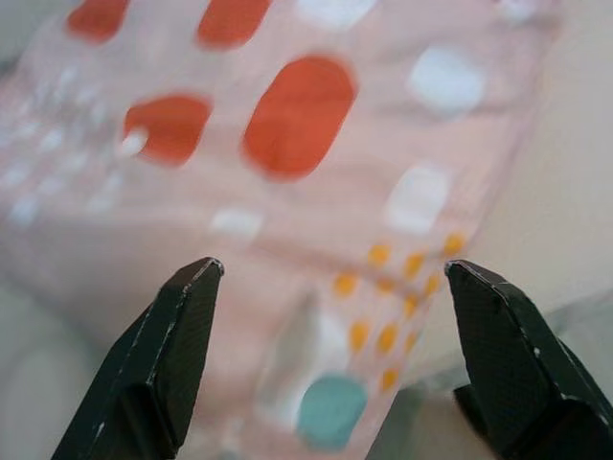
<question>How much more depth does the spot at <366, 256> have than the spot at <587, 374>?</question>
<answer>The spot at <366, 256> is 0.118 m farther back.</answer>
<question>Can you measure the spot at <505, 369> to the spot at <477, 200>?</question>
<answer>approx 0.136 m</answer>
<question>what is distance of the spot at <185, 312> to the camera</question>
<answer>Estimated at 0.081 m.</answer>
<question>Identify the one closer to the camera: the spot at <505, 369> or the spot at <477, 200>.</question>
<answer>Going with the spot at <505, 369>.</answer>
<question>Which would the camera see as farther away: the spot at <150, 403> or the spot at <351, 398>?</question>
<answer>Probably the spot at <351, 398>.</answer>
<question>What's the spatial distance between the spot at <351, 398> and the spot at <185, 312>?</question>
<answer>About 0.135 m, straight-line.</answer>
